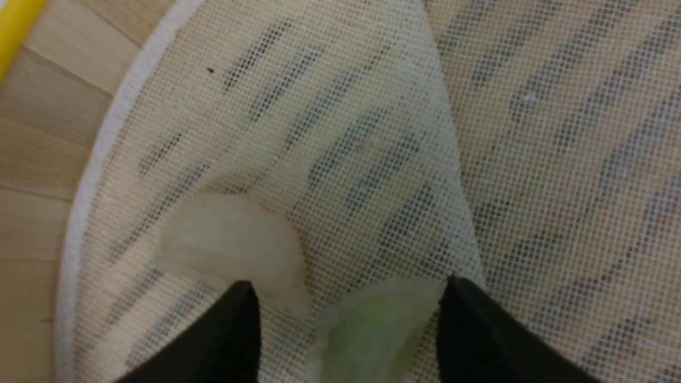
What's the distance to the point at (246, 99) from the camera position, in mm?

about 142 millimetres

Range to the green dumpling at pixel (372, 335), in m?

about 0.119 metres

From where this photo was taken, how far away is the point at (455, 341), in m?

about 0.107 metres

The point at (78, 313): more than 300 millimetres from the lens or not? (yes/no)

no

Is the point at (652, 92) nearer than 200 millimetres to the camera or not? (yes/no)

yes

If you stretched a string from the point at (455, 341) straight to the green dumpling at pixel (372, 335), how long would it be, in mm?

about 21 millimetres

